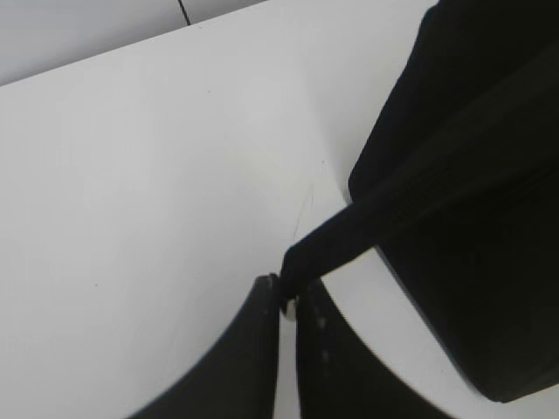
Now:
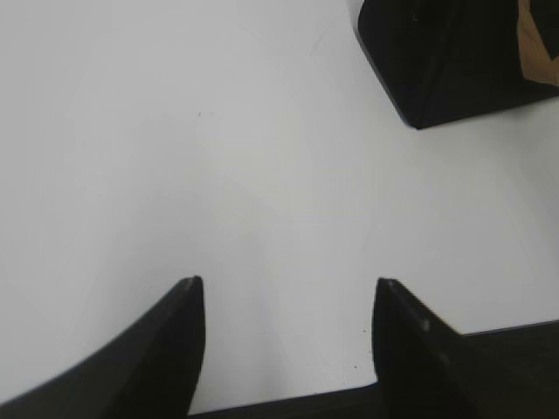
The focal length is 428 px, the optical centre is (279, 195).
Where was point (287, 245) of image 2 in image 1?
out of view
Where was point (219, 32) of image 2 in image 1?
[145, 250]
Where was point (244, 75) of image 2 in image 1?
[189, 333]
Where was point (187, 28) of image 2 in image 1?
[95, 253]
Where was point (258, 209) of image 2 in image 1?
out of view
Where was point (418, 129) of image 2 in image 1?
[502, 402]
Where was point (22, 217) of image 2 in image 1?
out of view
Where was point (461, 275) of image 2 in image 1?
out of view
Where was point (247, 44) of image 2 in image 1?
[189, 265]
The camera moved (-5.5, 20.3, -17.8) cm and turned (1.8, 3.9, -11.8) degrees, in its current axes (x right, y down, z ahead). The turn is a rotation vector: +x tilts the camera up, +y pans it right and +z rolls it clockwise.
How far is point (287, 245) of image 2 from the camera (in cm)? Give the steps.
Match in image 1: out of view, so can't triangulate
Depth by eye: about 35.1 cm
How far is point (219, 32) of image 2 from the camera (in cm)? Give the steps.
Match in image 1: (145, 250)
Lens distortion: small
Corrected for the turn = (145, 250) rotated by (-1.8, -3.9, 11.8) degrees = (102, 233)
Parallax in y = 233 - 32 = 201 px
Pixels from centre = 233 - 195 = 38 px
Depth = (focal length * move down - pixels from centre * move ahead) / parallax = (428 * 20.3 - 38 * (-17.8)) / 201 = (8688.4 - (-676.4)) / 201 = 9364.8 / 201 = 46.6 cm
